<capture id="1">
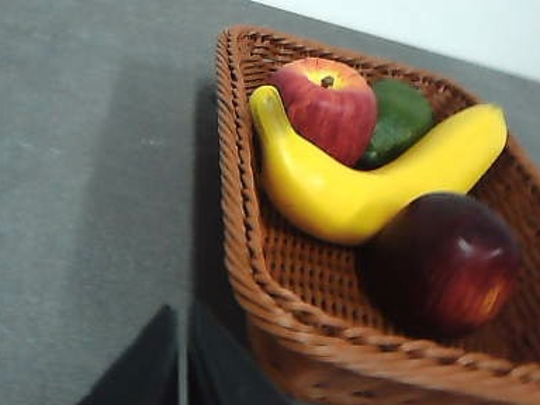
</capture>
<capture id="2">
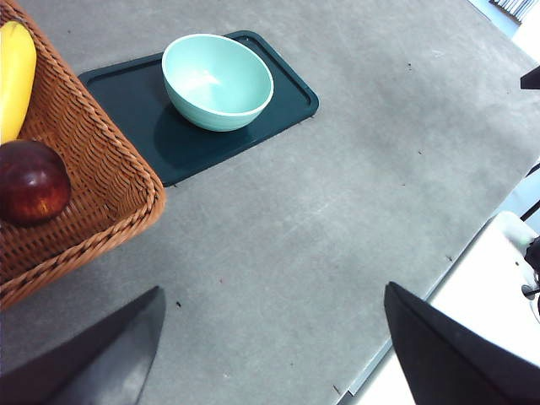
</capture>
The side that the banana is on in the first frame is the right.
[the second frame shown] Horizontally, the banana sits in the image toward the left.
